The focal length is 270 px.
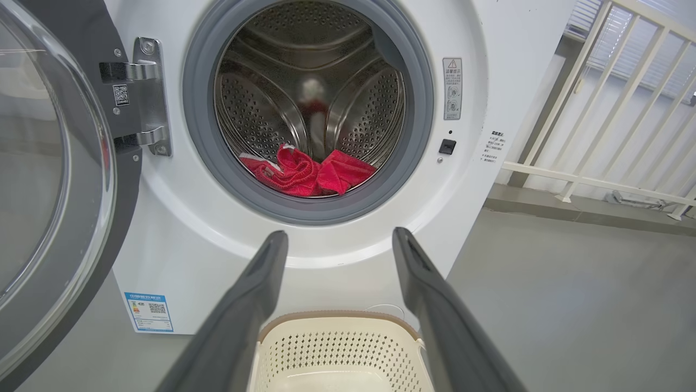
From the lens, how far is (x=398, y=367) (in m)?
0.469

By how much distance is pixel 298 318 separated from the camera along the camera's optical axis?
44.2cm

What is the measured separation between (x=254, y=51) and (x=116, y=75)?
11.93 inches

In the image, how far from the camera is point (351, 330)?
0.474 meters

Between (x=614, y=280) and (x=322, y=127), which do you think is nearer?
(x=322, y=127)

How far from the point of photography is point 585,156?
1.188m

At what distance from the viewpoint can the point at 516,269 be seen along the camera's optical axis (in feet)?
2.943

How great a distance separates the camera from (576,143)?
118.8 cm

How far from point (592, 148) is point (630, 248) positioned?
0.510 metres

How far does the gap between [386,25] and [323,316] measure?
443 mm

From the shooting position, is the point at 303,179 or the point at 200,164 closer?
the point at 200,164

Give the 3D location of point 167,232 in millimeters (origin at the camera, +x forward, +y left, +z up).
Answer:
(365, 253, -58)

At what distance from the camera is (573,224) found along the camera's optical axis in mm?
1302

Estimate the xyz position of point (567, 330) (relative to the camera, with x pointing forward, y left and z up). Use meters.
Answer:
(0.693, -0.601, -0.380)

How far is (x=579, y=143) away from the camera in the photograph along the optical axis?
118.5 cm

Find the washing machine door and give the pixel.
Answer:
[54,179]

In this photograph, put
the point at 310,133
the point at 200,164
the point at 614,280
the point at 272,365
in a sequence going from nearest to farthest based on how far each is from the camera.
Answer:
the point at 200,164 < the point at 272,365 < the point at 310,133 < the point at 614,280

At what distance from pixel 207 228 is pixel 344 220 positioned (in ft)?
0.669
